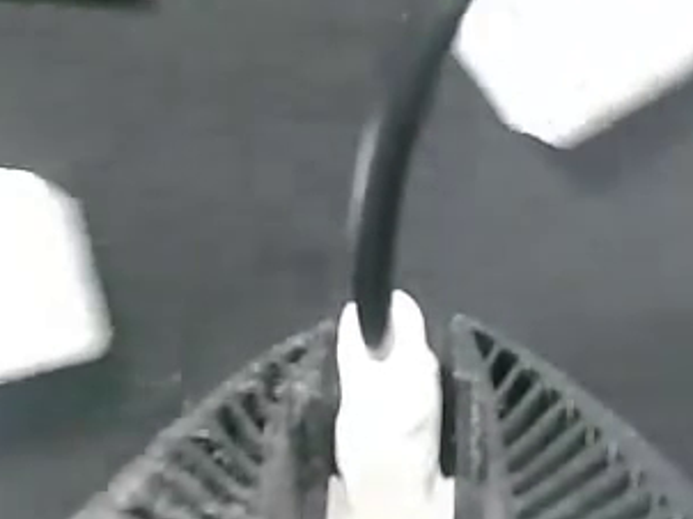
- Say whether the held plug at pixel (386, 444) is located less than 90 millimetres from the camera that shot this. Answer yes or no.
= No.
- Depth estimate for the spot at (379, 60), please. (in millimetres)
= 190
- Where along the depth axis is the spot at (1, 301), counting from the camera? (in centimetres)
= 16.4
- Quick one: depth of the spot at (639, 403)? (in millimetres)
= 172
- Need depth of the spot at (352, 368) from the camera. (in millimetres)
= 122
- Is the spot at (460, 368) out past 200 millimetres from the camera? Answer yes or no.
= No.
